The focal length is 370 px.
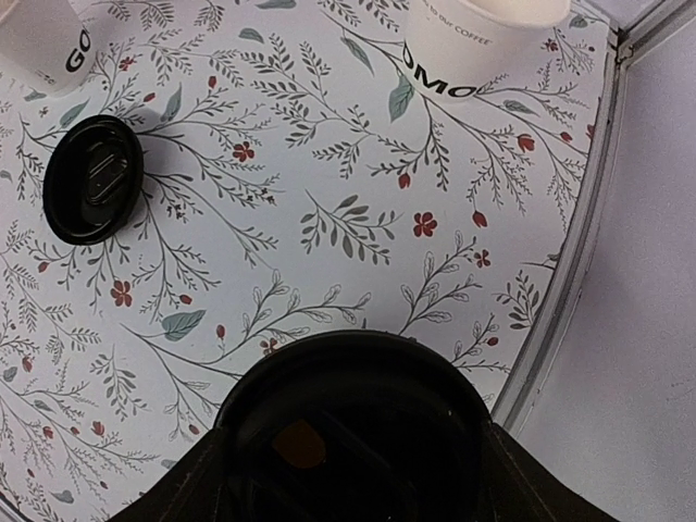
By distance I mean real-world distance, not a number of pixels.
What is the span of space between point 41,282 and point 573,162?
1.373ft

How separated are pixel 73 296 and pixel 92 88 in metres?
0.164

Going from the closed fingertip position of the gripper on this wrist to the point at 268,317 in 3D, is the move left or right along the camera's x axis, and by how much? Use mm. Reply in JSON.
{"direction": "left", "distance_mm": 51}

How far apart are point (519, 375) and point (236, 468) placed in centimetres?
21.8

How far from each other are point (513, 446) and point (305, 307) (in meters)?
0.164

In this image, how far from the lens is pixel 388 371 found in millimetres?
91

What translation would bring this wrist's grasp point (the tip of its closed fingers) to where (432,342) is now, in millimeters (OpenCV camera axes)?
(51, 1, 135)

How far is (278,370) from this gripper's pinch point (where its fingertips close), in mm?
30

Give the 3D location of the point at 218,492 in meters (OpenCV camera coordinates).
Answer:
(-0.035, 0.062, 0.081)

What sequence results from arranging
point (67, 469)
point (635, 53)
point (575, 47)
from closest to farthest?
point (67, 469) < point (575, 47) < point (635, 53)

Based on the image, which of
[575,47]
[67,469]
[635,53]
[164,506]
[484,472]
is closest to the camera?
[164,506]

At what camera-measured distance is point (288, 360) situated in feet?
0.311

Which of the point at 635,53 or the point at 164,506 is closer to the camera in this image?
the point at 164,506

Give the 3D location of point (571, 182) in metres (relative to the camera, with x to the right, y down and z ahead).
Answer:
(0.170, -0.058, 0.245)

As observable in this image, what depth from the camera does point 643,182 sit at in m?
0.244

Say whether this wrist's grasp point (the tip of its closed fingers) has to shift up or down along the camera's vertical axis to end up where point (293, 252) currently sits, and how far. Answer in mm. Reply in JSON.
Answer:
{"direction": "up", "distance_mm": 56}

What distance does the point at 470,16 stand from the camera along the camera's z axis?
0.462ft

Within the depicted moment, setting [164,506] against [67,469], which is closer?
[164,506]

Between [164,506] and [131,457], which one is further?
[131,457]

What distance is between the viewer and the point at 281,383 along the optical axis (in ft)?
0.299

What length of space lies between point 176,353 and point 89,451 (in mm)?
118

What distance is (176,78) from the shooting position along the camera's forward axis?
0.762 ft

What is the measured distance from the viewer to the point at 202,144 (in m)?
0.229

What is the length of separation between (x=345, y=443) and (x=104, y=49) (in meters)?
0.335

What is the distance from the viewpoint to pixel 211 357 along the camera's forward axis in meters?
0.218

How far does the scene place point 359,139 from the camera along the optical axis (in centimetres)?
23.6

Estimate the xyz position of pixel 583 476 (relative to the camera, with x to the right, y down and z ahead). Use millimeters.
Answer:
(148, 139, 174)
